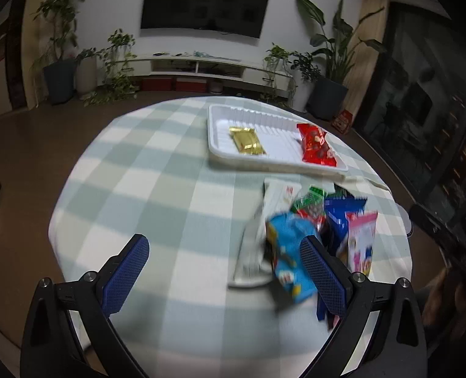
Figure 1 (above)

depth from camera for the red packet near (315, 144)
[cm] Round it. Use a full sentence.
The camera depth at the red packet near (315, 144) is 37 cm.
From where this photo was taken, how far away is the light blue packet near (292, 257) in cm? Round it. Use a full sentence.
Seen from the camera, the light blue packet near (292, 257) lies at a depth of 14 cm.
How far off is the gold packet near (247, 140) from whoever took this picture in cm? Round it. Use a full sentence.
The distance between the lens and the gold packet near (247, 140) is 34 cm.
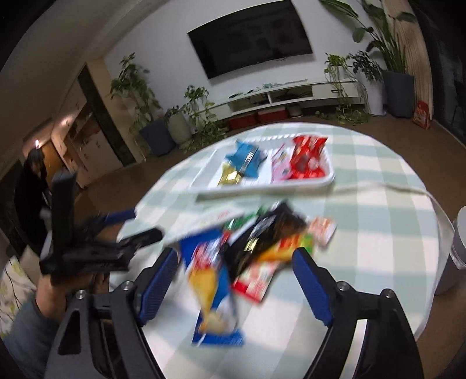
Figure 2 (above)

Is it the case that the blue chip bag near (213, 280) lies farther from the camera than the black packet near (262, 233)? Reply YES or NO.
NO.
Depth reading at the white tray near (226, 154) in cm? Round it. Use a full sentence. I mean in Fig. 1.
The white tray near (226, 154) has a depth from the camera of 28 cm.
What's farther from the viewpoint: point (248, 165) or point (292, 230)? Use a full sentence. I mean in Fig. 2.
Comparing point (248, 165) with point (292, 230), the object at greater depth is point (248, 165).
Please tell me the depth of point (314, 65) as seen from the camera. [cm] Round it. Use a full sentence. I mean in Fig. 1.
The picture puts point (314, 65) at a depth of 187 cm.
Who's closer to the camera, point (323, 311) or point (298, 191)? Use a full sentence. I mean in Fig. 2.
From the camera's viewpoint, the closer of point (323, 311) and point (298, 191) is point (323, 311).
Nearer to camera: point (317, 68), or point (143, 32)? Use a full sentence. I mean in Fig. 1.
When point (317, 68) and point (143, 32) are compared by distance to the camera, the closer is point (143, 32).
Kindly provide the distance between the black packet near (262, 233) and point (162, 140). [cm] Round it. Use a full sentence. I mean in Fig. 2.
The direct distance between the black packet near (262, 233) and point (162, 140) works out to 248 cm.
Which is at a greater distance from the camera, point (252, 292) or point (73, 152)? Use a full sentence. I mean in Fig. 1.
Of point (252, 292) and point (73, 152), the camera is farther from point (73, 152).
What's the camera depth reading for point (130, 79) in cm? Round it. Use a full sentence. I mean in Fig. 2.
The camera sees point (130, 79) at a depth of 177 cm.
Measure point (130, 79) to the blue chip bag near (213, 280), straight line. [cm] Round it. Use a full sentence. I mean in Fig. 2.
Taking depth into account, point (130, 79) and the blue chip bag near (213, 280) are 281 cm apart.
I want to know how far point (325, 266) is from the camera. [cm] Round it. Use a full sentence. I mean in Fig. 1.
From the lens, point (325, 266) is about 8 cm away.
